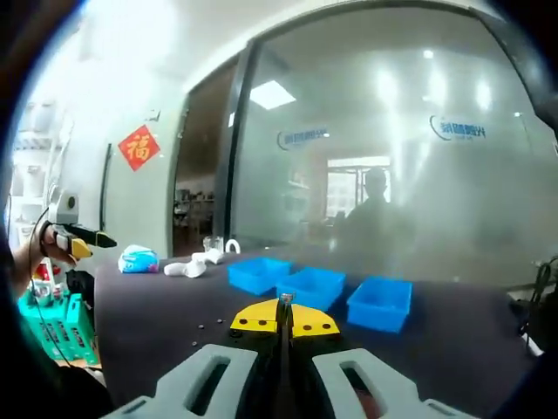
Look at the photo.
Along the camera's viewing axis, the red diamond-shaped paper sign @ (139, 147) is 117.3cm out.
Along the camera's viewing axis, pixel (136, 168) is 118.0cm out.
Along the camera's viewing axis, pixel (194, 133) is 135.1cm out.
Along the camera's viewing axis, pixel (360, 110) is 58.2cm out.
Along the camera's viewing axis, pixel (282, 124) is 77.9cm out.
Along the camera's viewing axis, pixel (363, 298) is 36.6cm out.
